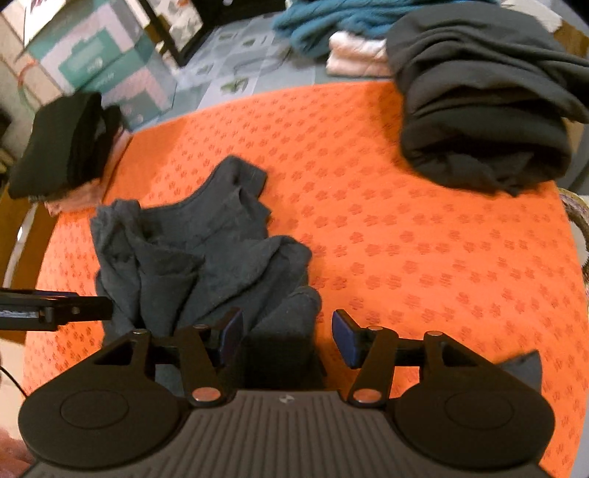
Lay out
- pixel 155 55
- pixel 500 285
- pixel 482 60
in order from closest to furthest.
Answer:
1. pixel 482 60
2. pixel 500 285
3. pixel 155 55

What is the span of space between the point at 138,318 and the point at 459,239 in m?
0.281

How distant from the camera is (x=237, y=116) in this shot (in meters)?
0.355

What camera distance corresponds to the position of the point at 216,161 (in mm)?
324

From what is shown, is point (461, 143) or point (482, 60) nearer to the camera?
point (482, 60)

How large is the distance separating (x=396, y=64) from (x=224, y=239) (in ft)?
0.735

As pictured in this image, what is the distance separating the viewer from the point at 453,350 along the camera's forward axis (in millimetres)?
75

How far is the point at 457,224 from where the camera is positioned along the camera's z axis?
21.5 centimetres

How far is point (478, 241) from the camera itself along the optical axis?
0.668 feet

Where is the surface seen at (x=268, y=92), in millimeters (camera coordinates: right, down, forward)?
(-30, -239, 365)

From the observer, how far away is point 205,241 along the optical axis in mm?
253

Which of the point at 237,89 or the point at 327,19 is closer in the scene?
the point at 327,19

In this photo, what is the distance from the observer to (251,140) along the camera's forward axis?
323mm

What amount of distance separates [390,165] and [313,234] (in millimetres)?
110

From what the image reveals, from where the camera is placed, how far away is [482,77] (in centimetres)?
13.5

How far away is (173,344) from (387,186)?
0.234 meters

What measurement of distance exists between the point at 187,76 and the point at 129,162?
0.258 metres

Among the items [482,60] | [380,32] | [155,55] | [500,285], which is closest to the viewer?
[482,60]

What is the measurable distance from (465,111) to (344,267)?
0.171 metres

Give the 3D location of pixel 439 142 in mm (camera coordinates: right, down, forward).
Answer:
(132, -94, 201)

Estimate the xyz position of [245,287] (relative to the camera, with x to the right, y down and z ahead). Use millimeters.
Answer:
(-32, 27, 197)

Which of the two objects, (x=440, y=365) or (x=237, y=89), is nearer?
(x=440, y=365)

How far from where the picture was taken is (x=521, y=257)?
184mm
